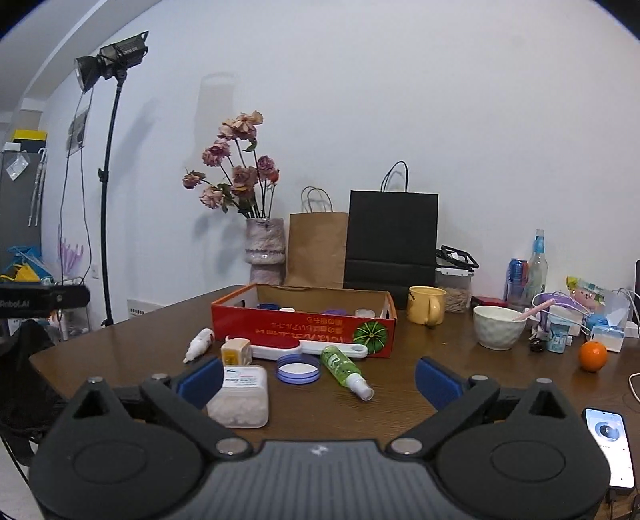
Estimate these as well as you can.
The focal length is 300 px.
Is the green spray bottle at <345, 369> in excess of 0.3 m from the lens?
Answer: Yes.
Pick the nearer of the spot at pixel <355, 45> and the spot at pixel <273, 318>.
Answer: spot at pixel <273, 318>
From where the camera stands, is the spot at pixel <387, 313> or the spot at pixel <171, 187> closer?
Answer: spot at pixel <387, 313>
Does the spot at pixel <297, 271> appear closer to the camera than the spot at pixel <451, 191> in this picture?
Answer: No.
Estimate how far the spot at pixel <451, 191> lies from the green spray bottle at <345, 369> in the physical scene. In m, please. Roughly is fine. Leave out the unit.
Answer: 0.69
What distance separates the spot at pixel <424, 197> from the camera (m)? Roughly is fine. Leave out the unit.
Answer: 0.74
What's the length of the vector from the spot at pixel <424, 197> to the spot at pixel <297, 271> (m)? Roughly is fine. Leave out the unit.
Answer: 0.45
